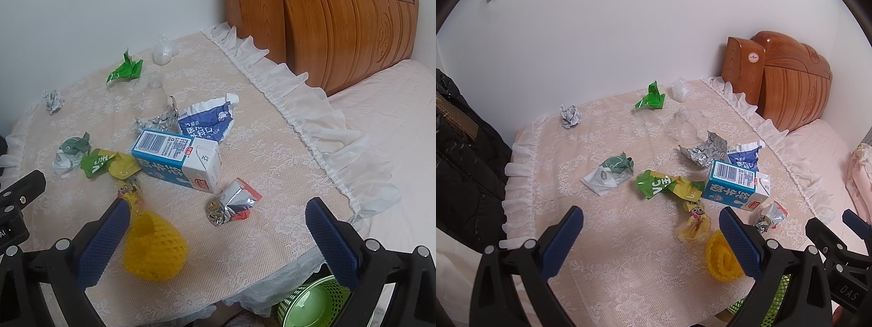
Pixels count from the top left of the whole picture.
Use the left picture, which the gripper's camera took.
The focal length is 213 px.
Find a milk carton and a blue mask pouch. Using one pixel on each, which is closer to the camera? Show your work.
Milk carton: at (177, 162), depth ≈ 23.4 cm
Blue mask pouch: at (206, 122), depth ≈ 29.5 cm
Compare the depths: 23.4 < 29.5
Closer: milk carton
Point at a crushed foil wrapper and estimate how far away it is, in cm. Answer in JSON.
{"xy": [232, 203], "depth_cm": 23.1}
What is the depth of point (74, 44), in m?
0.419
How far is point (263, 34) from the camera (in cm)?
51.3
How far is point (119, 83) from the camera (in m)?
0.454
